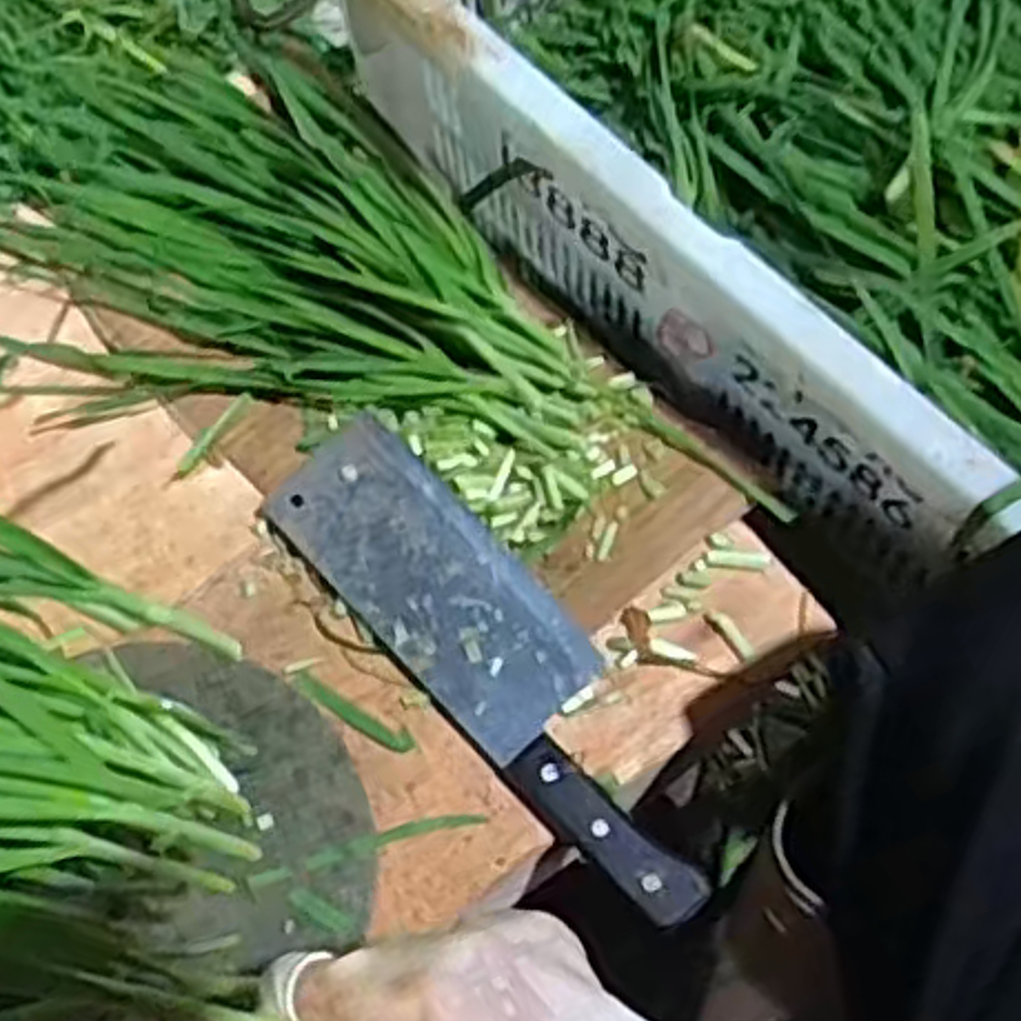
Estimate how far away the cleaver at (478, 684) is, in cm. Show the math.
Edge pixels: (311, 450), (708, 891)
Physical size ≈ 27.1 cm
Size in pixels = √((708 - 311)² + (891 - 450)²) = 593 px
Focal length ≈ 1240 px
Distance from the camera = focal length × physical size / size in pixels = 1240 × 27.1 / 593 = 56.7 cm
